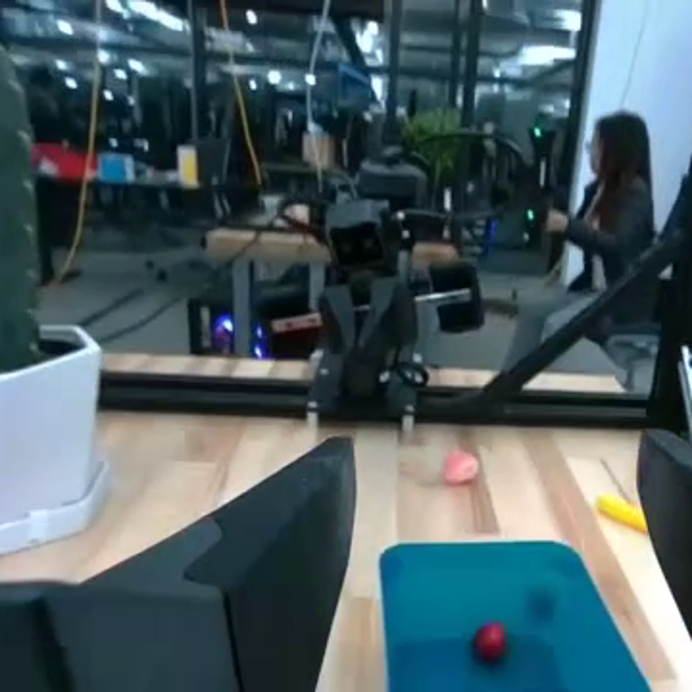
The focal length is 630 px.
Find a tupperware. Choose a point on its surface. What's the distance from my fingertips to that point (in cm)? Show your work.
Where the fingertips would meet: pixel (494, 461), depth ≈ 11.0 cm
Tupperware: pixel (479, 589), depth ≈ 41.0 cm
Ahead = object depth − fingertip depth = 41.0 − 11.0 = 30.0 cm
Right of the fingertips ≈ 1.8 cm
Down from the fingertips ≈ 13.7 cm
Total distance = √(ahead² + right² + down²) = √(30.0² + 1.8² + 13.7²) = 33.0 cm
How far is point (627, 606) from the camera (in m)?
0.460
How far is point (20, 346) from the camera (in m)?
0.458
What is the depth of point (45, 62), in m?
3.998
